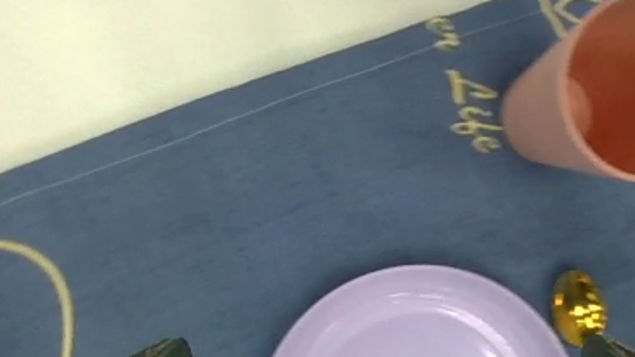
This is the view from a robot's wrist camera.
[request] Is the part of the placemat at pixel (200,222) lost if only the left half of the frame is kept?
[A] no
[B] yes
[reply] [A] no
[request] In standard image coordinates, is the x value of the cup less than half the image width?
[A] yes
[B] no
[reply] [B] no
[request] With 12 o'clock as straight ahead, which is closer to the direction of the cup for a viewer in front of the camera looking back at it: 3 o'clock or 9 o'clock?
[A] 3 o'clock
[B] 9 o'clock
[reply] [B] 9 o'clock
